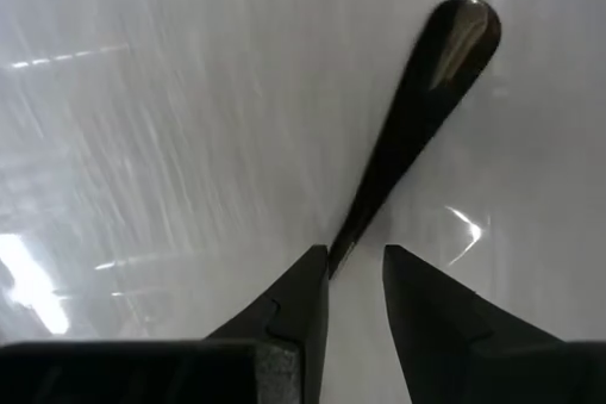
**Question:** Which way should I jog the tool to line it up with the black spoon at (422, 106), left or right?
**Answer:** right

